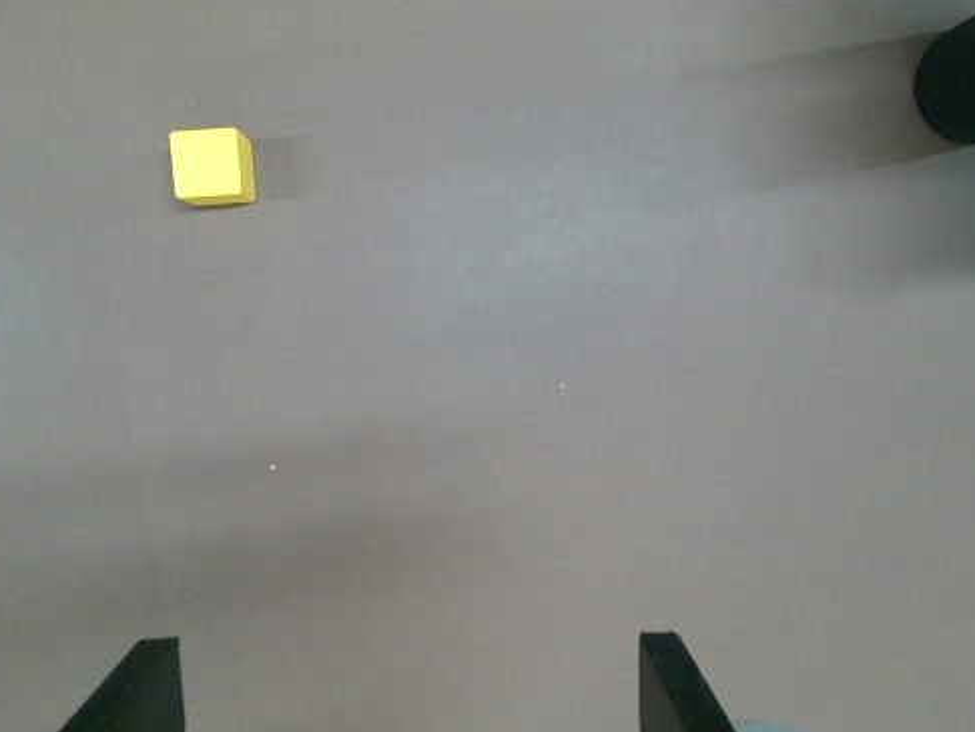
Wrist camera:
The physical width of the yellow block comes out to 5.6 cm.
